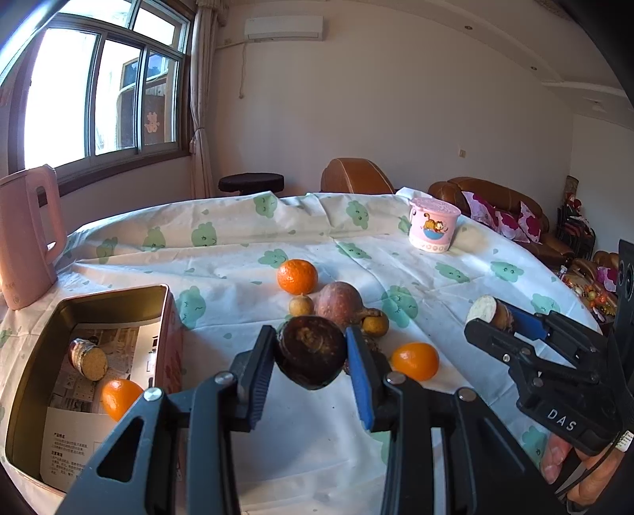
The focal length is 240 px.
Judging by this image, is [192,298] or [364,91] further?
[364,91]

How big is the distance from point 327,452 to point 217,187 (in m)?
2.565

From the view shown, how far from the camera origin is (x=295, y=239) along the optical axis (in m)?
0.408

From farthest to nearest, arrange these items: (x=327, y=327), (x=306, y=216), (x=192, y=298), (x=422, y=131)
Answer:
(x=422, y=131) → (x=306, y=216) → (x=192, y=298) → (x=327, y=327)

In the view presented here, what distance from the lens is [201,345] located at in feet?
0.650

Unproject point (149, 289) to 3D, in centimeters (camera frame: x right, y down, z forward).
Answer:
(-15.4, 1.7, 19.5)

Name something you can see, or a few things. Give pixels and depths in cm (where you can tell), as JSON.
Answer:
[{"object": "pink cartoon cup", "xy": [433, 230], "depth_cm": 38.6}, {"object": "open tin box", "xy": [95, 305]}, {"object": "dark brown round fruit", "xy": [311, 353], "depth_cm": 10.2}, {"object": "large brown fruit", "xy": [338, 299], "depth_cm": 20.3}, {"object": "sofa", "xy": [499, 202], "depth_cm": 208.5}, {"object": "pink kettle", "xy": [26, 234]}]

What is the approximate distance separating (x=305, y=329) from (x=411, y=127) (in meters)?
2.710

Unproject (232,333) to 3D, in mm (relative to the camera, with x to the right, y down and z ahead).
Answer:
(-73, 58, 215)

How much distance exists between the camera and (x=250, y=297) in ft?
0.866

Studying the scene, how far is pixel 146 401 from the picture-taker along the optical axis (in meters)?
0.057

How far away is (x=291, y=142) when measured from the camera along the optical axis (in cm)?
220.1

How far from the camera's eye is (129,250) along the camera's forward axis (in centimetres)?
31.7

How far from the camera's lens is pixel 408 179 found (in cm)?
235.9

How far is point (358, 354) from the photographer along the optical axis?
0.301 ft

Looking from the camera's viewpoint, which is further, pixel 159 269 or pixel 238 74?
pixel 238 74

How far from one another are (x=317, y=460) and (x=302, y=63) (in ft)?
8.994

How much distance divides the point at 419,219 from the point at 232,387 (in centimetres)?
41.8
